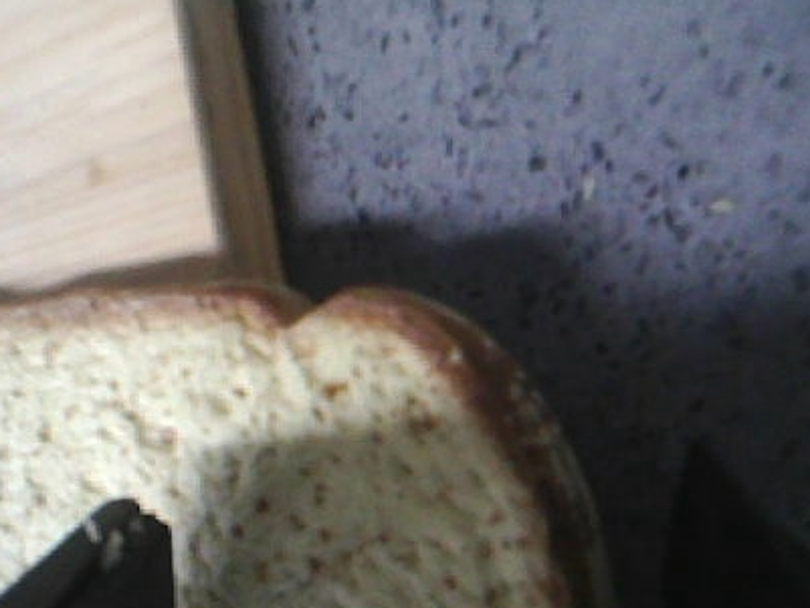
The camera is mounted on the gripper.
### How far is the board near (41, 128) from the tool's pointing line, up or down, in the wrist camera image in millimetres?
up by 37

### Based on this wrist cam shot, is the board left of where the TCP is now? (yes/no)
Yes.

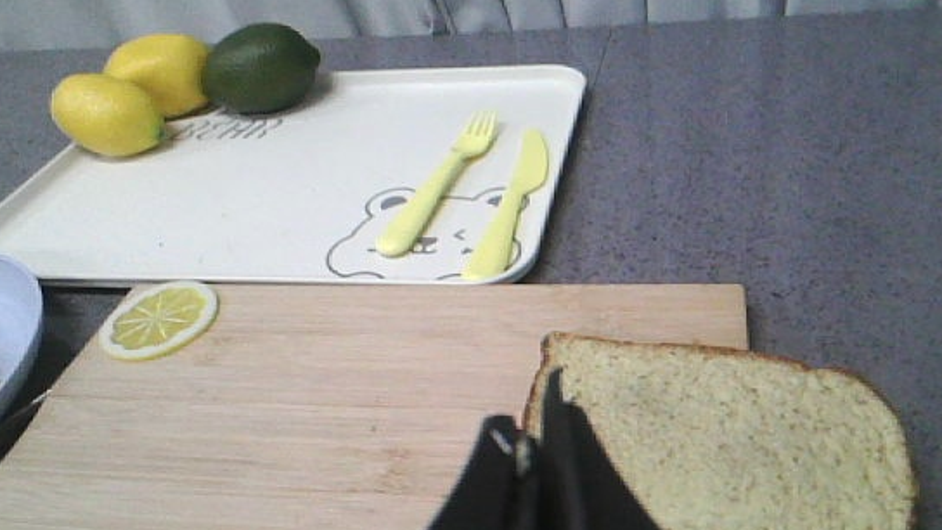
### Based on this wrist cam shot, is the bread near (766, 461) left of where the TCP is now? (yes/no)
No.

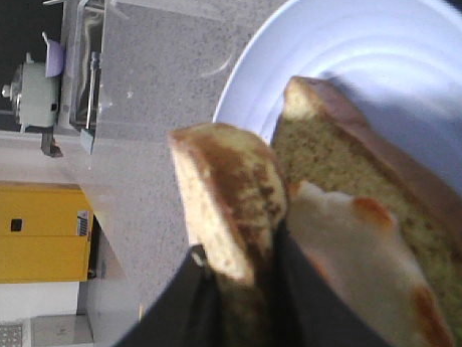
### Based on this wrist cam shot, is the bread near (325, 145) left of where the TCP is now? (yes/no)
No.

